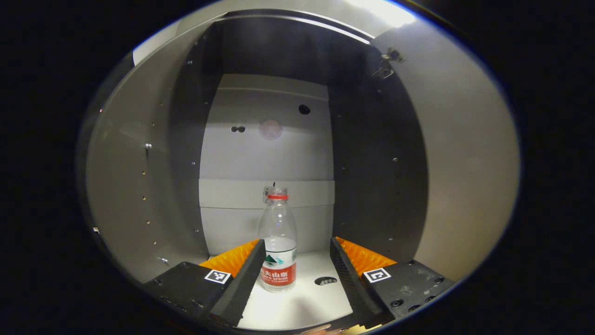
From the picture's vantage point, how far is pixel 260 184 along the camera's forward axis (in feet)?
1.134

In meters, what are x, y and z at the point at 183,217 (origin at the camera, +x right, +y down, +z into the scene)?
(-0.211, 0.101, 0.205)

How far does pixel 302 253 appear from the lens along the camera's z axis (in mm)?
362

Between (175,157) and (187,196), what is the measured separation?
9.7 centimetres

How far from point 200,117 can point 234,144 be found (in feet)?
0.395

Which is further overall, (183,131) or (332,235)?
(332,235)

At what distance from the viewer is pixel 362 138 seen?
0.984 ft

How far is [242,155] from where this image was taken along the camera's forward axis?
34.8 cm

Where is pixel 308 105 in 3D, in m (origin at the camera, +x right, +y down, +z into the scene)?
(0.037, -0.221, 0.416)

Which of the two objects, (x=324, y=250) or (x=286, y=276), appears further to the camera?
(x=324, y=250)

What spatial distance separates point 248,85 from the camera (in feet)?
1.221

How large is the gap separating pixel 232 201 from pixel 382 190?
0.327 m

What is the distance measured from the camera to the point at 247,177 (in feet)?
1.123

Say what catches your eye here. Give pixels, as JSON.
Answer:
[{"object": "open grey cabinet", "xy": [139, 186]}, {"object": "clear water bottle", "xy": [278, 246]}, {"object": "white shelf", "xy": [307, 298]}, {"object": "open cabinet door", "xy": [465, 163]}]

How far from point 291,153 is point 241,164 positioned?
0.133 m

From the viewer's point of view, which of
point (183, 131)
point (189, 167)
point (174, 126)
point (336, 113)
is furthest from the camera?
point (336, 113)

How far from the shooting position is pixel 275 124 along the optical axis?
0.381 m

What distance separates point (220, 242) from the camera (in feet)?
0.998
